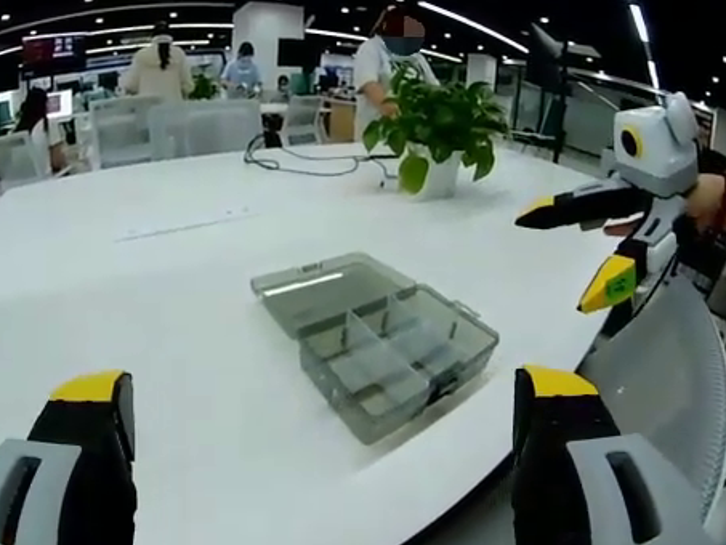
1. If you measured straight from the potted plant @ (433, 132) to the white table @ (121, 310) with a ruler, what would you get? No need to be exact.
697 mm
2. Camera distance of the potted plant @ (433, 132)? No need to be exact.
710 mm
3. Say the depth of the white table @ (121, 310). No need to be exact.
333 mm
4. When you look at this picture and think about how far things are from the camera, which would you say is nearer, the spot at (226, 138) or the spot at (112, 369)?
the spot at (112, 369)
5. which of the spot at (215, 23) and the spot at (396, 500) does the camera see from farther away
the spot at (215, 23)
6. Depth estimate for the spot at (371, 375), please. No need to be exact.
318 mm
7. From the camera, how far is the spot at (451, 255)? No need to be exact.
555 mm
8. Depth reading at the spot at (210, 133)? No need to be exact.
1054 mm
